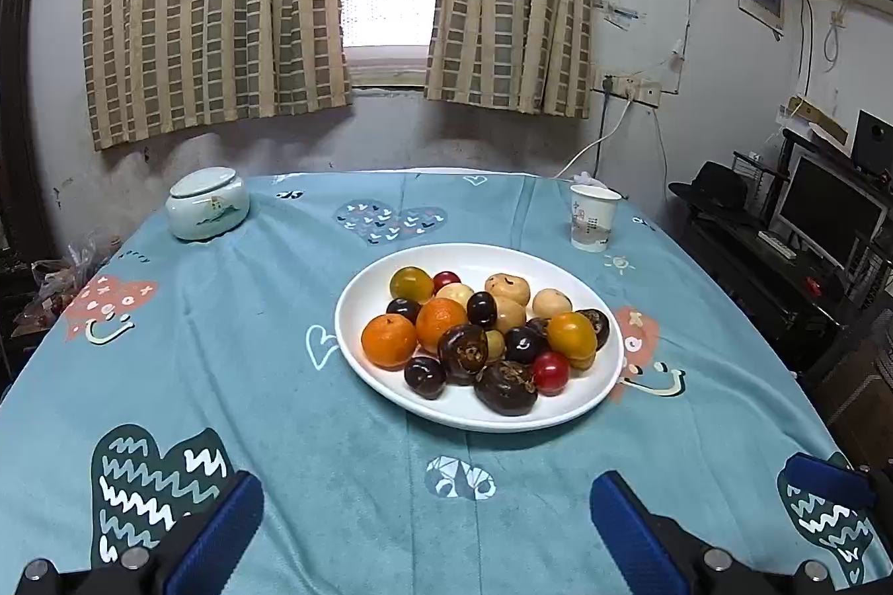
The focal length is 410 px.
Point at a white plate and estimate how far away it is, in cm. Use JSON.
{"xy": [364, 297], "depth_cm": 37.7}
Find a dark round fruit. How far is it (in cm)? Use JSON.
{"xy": [423, 371], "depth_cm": 29.9}
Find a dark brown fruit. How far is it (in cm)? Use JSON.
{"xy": [463, 345], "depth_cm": 30.3}
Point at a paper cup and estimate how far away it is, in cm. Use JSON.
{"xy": [591, 201], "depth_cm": 47.1}
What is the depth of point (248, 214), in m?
0.571
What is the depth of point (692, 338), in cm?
35.6
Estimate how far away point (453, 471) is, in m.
0.270
